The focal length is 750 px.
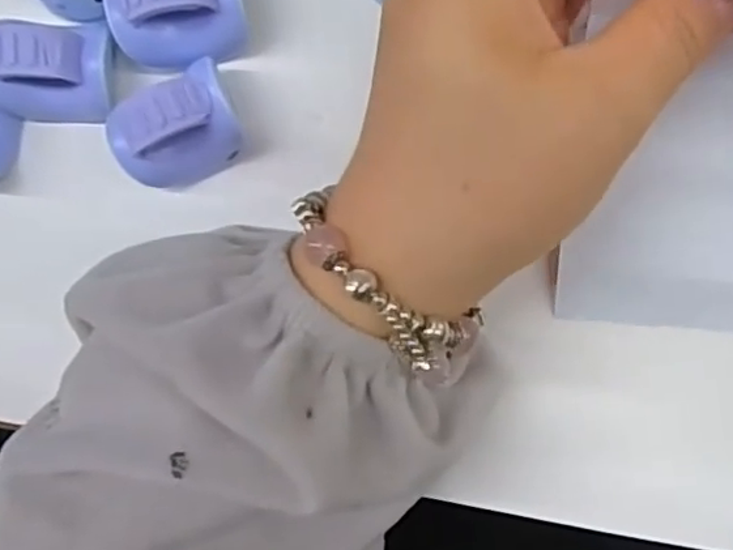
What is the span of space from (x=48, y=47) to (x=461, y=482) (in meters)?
0.18

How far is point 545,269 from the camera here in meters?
0.23

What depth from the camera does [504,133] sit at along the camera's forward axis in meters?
0.16

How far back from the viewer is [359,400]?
181 millimetres

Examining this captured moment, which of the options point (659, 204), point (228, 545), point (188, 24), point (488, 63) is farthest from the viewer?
point (188, 24)

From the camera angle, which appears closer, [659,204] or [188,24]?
[659,204]

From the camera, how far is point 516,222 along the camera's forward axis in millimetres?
165

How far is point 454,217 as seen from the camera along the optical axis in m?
0.17

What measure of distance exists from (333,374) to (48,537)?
0.09 m

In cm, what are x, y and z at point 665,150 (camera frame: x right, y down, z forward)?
(8.6, -3.6, 20.7)

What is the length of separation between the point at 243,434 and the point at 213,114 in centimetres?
10.6

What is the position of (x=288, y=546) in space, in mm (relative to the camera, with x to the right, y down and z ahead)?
(-20, 71, 193)

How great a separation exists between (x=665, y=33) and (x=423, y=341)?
0.09m

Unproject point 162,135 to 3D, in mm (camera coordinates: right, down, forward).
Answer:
(-58, -40, 229)

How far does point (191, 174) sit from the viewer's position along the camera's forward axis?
0.25m

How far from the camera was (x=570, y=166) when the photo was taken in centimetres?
15.7

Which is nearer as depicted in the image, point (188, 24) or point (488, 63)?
point (488, 63)

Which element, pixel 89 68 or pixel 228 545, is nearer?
pixel 228 545

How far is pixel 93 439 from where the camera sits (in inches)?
7.66

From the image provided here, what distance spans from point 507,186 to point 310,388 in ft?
0.21

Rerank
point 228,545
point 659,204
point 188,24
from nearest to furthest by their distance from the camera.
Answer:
point 228,545
point 659,204
point 188,24

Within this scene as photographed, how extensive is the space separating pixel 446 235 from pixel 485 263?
12 millimetres

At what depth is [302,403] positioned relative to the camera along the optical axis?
17.1cm
